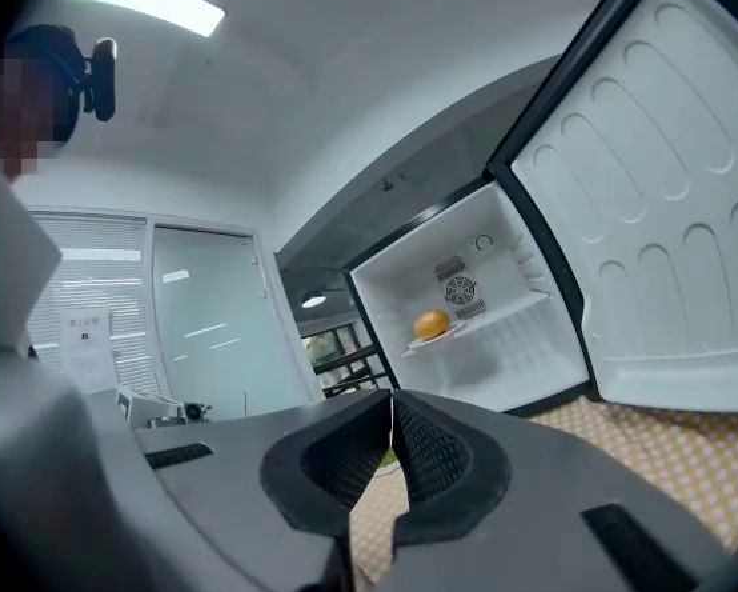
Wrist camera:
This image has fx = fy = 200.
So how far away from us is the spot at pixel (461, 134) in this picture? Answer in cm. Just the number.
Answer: 225.8
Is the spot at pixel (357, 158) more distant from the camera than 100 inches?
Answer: no
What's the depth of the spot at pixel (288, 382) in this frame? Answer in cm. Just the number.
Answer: 165.2
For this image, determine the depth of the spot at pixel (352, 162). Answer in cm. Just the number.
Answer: 142.6
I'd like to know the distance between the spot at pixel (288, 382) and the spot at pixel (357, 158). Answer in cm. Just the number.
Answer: 193.7
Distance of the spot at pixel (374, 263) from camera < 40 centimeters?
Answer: no
